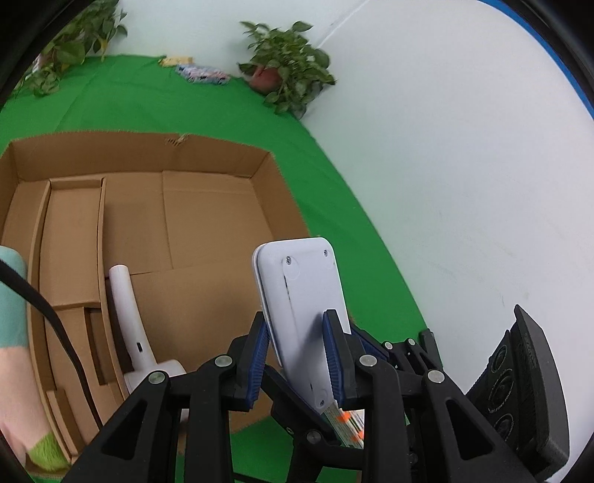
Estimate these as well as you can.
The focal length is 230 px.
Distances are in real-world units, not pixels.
The distance separating pixel [253, 204] and pixel [455, 295] is roughly 56.2cm.
Of pixel [455, 295] and pixel [198, 227], the camera is farther from pixel [455, 295].
Given pixel [383, 212] and pixel [480, 273], the farther one from the lens is pixel [383, 212].
Of the two, pixel [209, 299] and pixel [253, 204], the farther is pixel [253, 204].
A string stretched from pixel [480, 273] to pixel [198, 227] would measure 64.5cm.
Looking through the camera, pixel [243, 301] is about 28.4cm away.
The real-world distance between pixel [243, 301] and pixel [209, 299] is approximately 4.7cm.
